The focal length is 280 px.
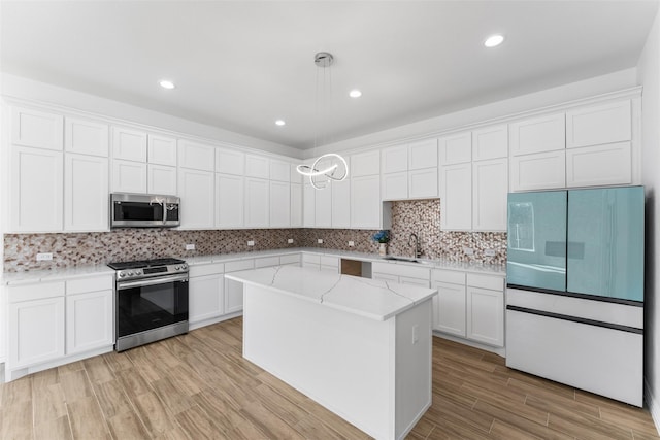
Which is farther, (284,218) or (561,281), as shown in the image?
(284,218)

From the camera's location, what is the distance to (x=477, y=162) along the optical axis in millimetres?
3533

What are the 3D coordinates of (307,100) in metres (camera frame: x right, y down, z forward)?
(-0.29, -1.57, 3.66)

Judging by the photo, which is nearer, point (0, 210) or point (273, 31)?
point (273, 31)

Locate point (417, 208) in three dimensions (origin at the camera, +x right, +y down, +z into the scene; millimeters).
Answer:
(1387, -181, 4430)

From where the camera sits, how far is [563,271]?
8.39ft

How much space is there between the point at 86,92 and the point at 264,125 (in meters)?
2.27

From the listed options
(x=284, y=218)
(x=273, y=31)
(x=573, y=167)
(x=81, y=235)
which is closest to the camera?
(x=273, y=31)

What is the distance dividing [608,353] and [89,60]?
216 inches

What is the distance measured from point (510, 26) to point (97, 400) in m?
4.63

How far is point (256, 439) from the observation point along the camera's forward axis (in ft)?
6.44

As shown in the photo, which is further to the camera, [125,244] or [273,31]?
[125,244]

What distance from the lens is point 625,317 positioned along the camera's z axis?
230cm

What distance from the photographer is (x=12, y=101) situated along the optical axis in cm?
276

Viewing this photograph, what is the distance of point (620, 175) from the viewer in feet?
8.74

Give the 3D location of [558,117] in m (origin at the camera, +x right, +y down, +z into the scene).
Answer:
(2.42, -1.08, 2.95)

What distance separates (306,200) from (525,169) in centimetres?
375

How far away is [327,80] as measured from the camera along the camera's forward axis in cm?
313

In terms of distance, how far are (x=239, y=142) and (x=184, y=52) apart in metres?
2.54

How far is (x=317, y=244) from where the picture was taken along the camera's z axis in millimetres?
6039

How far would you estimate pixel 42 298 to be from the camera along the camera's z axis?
9.09ft

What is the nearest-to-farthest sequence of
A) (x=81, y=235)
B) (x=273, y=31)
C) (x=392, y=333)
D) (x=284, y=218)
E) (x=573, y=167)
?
(x=392, y=333) < (x=273, y=31) < (x=573, y=167) < (x=81, y=235) < (x=284, y=218)

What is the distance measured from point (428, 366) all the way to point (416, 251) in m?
2.23
